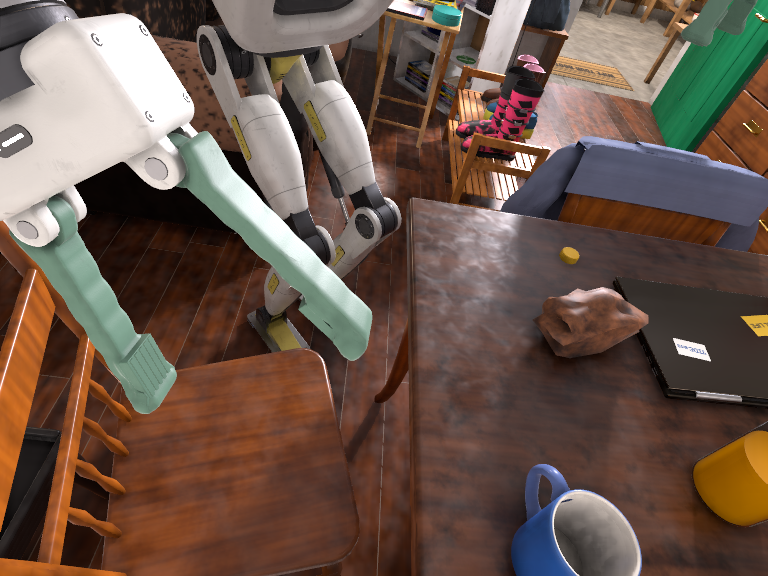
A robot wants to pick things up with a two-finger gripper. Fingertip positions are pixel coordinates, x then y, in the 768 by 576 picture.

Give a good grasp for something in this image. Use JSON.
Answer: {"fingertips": [[554, 249], [582, 265]]}

